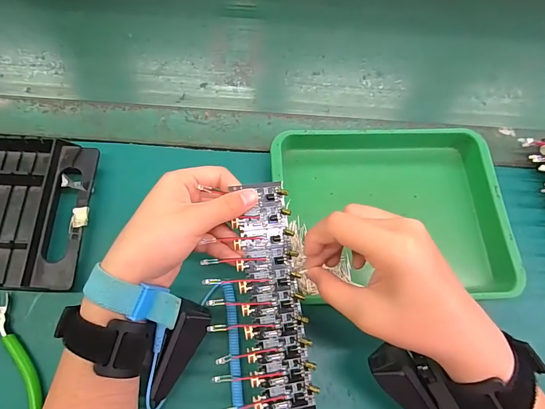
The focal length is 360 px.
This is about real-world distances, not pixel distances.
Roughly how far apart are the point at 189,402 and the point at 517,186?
37.5 cm

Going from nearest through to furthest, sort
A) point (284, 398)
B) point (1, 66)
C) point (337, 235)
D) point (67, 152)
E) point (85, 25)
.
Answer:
1. point (337, 235)
2. point (284, 398)
3. point (67, 152)
4. point (1, 66)
5. point (85, 25)

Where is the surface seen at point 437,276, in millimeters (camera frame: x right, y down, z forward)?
(95, 41, 219)

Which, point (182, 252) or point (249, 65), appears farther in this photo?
point (249, 65)

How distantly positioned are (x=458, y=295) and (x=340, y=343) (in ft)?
0.41

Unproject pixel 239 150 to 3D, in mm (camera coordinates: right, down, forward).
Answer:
(-36, -57, 370)

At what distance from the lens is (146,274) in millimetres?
227

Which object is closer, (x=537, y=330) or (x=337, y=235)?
(x=337, y=235)

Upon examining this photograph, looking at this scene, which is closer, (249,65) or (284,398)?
(284,398)

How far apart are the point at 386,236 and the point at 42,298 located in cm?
29.0

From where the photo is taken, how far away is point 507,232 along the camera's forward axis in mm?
347

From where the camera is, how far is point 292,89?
0.42 meters

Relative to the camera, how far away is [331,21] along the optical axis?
1.565 feet

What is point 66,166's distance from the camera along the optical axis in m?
0.32

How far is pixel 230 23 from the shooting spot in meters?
0.44

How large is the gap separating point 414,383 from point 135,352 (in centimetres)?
18.6

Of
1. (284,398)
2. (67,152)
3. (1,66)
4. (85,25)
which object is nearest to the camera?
(284,398)

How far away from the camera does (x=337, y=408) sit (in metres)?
0.30

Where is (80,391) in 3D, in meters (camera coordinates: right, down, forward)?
(-0.117, 0.113, 0.213)

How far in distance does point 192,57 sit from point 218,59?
0.03 meters

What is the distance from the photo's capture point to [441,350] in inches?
8.58

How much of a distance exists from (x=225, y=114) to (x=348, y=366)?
0.27 meters

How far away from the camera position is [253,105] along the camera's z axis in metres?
0.41
